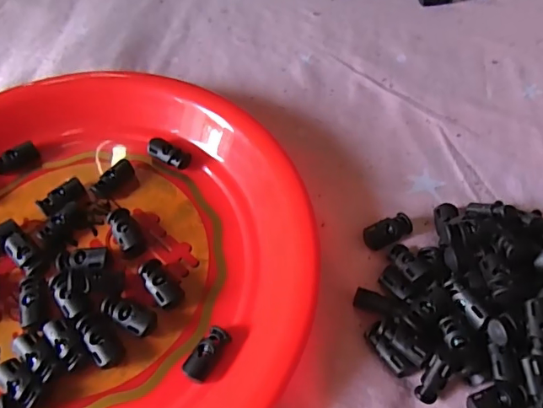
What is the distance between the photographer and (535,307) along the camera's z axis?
8.86 inches

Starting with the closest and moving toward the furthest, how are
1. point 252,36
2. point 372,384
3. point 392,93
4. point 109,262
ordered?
point 372,384
point 109,262
point 392,93
point 252,36

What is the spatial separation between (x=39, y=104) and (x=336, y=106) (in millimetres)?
197

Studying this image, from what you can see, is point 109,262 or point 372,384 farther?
point 109,262

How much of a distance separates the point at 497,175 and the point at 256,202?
0.513 ft

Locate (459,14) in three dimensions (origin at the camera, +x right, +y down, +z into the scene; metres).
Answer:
(0.153, -0.155, 0.396)

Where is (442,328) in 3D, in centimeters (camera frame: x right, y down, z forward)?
(8.5, 6.2, 24.1)

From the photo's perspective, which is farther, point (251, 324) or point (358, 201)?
point (358, 201)

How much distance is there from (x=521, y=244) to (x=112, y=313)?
217 millimetres

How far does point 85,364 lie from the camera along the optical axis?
0.771 feet

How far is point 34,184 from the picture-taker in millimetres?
300

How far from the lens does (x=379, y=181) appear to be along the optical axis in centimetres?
30.7

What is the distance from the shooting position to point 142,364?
24.1 cm

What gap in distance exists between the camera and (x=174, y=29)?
1.261 ft

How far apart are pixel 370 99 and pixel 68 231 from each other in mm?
218

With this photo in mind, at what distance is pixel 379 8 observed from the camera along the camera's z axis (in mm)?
402

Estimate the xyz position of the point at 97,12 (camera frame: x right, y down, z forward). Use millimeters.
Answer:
(-142, -156, 394)

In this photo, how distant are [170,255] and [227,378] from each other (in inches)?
2.97

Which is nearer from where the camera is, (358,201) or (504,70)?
(358,201)

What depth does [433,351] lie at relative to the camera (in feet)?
0.740

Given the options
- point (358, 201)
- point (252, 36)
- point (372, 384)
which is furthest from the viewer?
point (252, 36)

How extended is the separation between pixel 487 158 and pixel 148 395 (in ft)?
0.819

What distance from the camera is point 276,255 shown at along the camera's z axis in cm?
25.8
